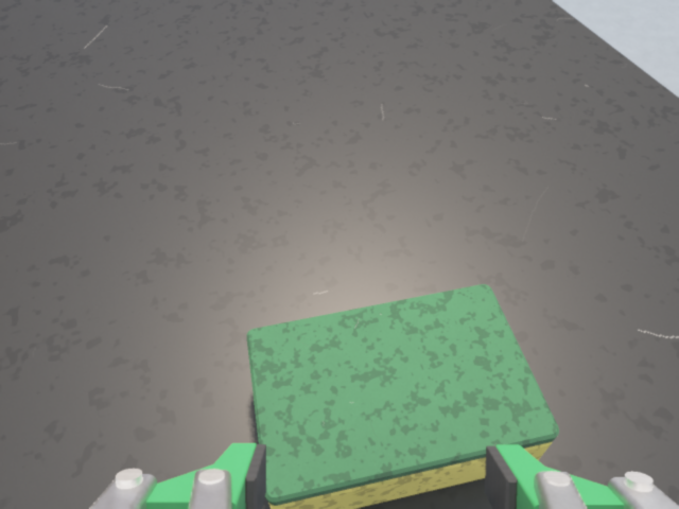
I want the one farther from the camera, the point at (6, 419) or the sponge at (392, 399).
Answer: point at (6, 419)
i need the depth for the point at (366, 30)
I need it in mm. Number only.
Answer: 384
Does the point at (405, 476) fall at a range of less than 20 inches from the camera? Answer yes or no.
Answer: Yes.
